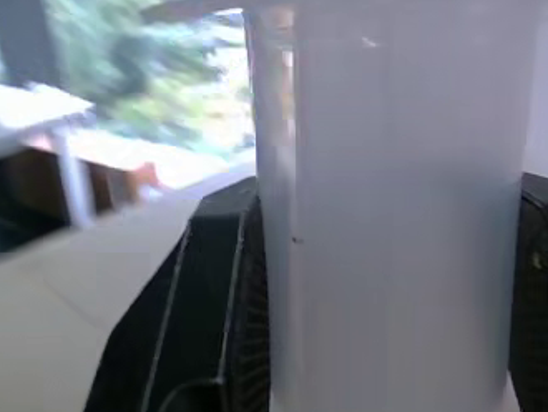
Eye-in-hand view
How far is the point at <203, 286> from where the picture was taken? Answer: Maybe 71 mm.
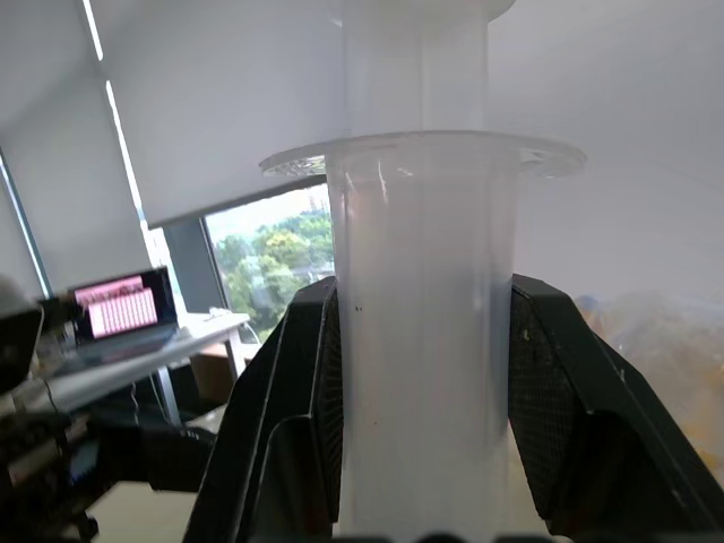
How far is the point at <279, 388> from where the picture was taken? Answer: Maybe 64 mm.
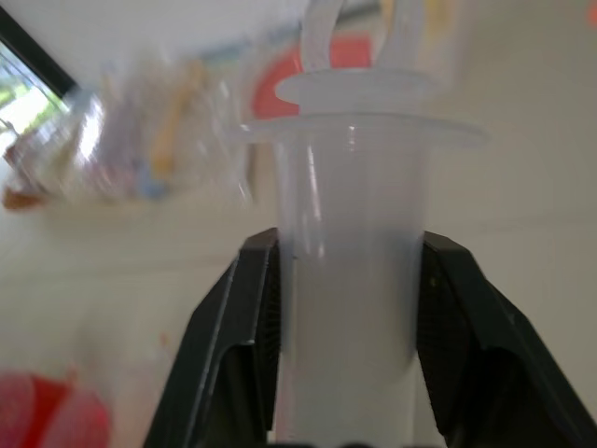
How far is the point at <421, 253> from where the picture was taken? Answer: Maybe 82 mm.
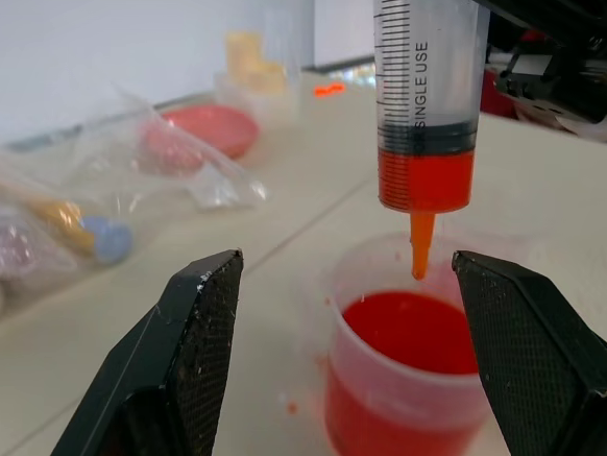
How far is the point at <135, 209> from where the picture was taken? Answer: Maybe 397 mm.
